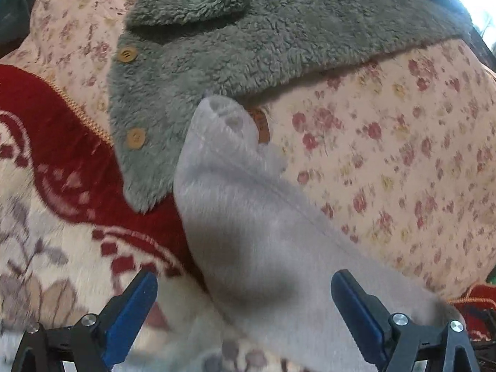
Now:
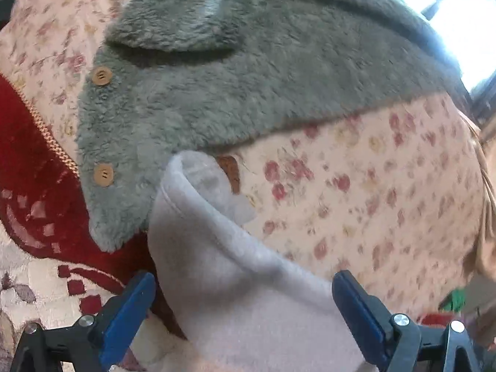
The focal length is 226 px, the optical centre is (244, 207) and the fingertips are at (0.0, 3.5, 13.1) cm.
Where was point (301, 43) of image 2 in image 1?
[304, 0]
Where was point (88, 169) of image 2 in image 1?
[121, 135]
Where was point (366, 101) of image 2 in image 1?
[379, 45]
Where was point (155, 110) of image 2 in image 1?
[178, 73]
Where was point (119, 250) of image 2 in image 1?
[152, 209]
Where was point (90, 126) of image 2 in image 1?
[120, 98]
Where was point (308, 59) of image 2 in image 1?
[314, 13]
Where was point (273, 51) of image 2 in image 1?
[280, 9]
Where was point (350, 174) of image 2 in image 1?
[379, 121]
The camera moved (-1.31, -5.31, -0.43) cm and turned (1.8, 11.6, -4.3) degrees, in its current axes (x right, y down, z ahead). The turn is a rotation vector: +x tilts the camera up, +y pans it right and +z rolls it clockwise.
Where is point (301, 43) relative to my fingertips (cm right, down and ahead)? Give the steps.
In image 1: (304, 0)
Lens distortion: too large to triangulate
Depth ≈ 21.2 cm
Right of the camera ≈ 6.8 cm
Down from the camera ≈ -19.6 cm
From the fingertips = (right, down, depth) - fingertips = (6.8, -19.6, 21.2) - (0.0, 3.5, 13.1) = (6.8, -23.1, 8.1) cm
If I closed now, would that point be between the fingertips? no
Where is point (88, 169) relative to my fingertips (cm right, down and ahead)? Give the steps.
In image 1: (121, 135)
Lens distortion: too large to triangulate
Depth ≈ 22.2 cm
Right of the camera ≈ -18.6 cm
Down from the camera ≈ -4.6 cm
From the fingertips = (right, down, depth) - fingertips = (-18.6, -4.6, 22.2) - (0.0, 3.5, 13.1) = (-18.6, -8.1, 9.1) cm
If I closed now, would that point be between the fingertips? no
